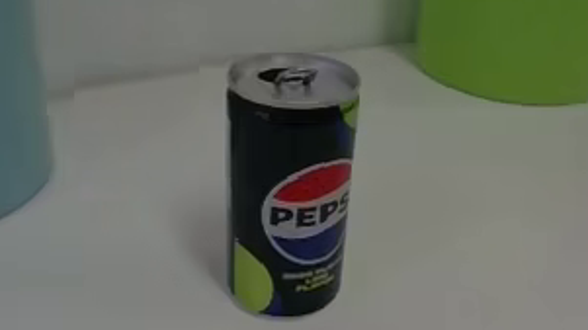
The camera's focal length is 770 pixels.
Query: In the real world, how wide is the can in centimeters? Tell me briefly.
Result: It's about 4.8 centimeters across.
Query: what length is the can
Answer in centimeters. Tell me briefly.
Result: Estimated 11.0 centimeters.
